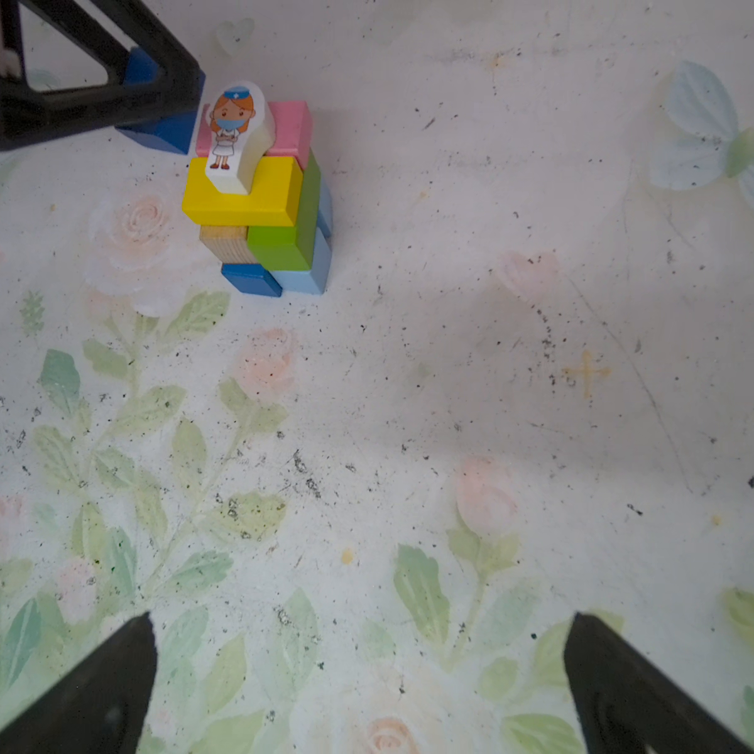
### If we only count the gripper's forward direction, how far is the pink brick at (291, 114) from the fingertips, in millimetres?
Approximately 202 millimetres

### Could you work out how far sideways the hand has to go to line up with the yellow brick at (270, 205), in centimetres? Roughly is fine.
Left by 4 centimetres

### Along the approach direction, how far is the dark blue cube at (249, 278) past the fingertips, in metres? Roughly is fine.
Approximately 0.21 metres

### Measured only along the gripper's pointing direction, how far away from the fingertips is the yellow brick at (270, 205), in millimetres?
Approximately 174 millimetres

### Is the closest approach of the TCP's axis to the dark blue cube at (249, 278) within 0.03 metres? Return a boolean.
False

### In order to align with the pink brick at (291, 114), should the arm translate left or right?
Left

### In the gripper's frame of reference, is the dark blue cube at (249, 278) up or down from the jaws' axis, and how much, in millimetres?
Up by 31 millimetres

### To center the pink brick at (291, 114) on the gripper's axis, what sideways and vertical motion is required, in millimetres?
Left by 34 millimetres; up by 113 millimetres

